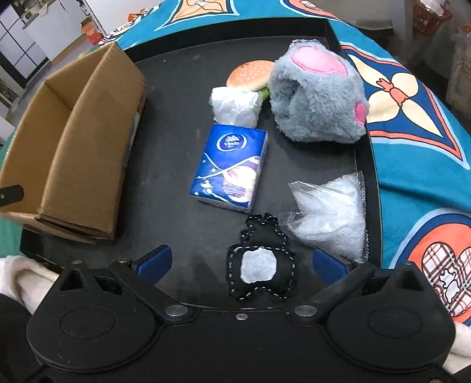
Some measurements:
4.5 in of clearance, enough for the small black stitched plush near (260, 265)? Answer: Yes
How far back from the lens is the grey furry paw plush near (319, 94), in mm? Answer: About 132 mm
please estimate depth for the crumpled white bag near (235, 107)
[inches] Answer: About 7.0 in
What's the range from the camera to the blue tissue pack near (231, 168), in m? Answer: About 0.173 m
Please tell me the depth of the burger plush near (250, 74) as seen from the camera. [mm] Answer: About 191 mm
